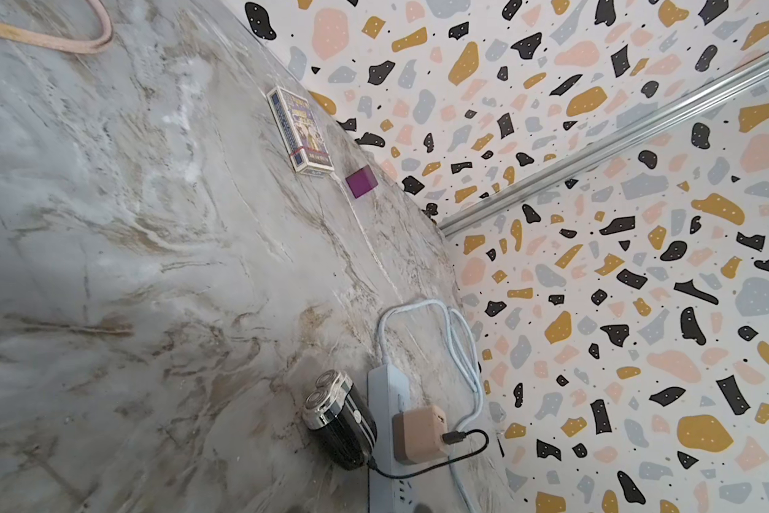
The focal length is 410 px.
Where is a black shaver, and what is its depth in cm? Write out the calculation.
Pixel: (340, 422)
Opposite edges: (314, 436), (365, 407)
Apparent span = sqrt((365 - 314)^2 + (436 - 407)^2) = 59 px
Real span ≈ 4.8 cm
Distance from the camera = focal length * real span / apparent span = 410 * 4.8 / 59 = 33.4 cm
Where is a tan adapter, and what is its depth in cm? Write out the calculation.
Pixel: (417, 425)
Opposite edges: (393, 437), (448, 431)
Apparent span = sqrt((448 - 393)^2 + (437 - 431)^2) = 55 px
Real span ≈ 5.0 cm
Distance from the camera = focal length * real span / apparent span = 410 * 5.0 / 55 = 37.3 cm
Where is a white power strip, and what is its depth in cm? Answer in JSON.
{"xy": [382, 380], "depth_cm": 41.6}
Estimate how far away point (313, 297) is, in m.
0.40
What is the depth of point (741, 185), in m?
0.69
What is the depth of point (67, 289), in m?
0.21
